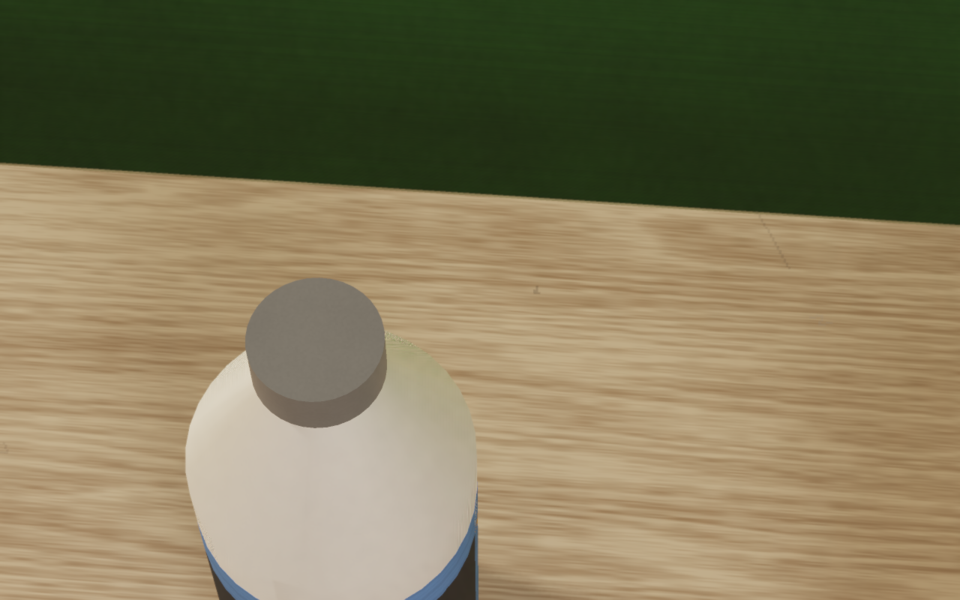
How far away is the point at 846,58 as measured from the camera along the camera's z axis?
0.973 metres

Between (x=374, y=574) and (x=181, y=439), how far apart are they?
0.179 m

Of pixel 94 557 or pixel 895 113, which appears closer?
pixel 94 557

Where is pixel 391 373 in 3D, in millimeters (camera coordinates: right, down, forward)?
(-20, 17, 523)

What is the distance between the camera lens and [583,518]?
68.6cm

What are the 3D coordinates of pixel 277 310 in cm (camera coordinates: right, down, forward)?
(-4.4, 0.2, 50.2)

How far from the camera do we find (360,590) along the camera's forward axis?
1.763 ft

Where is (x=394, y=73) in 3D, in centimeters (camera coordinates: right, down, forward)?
(-3.7, -9.8, 100.9)

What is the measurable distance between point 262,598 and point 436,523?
0.047 meters

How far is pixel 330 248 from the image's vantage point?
72.9 cm

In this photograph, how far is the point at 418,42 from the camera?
0.987 meters

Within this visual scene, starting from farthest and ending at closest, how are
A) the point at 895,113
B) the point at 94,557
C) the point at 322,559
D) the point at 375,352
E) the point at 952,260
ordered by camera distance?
the point at 895,113, the point at 952,260, the point at 94,557, the point at 322,559, the point at 375,352

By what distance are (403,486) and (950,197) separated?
1.941 ft

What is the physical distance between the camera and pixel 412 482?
0.528 metres

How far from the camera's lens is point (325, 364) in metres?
0.496

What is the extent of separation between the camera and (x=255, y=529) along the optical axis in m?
0.530

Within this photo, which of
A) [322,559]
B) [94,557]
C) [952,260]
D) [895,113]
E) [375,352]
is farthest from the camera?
[895,113]

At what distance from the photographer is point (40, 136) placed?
1077 millimetres

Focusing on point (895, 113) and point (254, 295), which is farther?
point (895, 113)

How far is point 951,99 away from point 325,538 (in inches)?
21.34

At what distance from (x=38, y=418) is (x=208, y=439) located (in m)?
0.178

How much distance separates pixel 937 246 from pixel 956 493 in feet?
0.276

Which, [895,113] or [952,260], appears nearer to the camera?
[952,260]
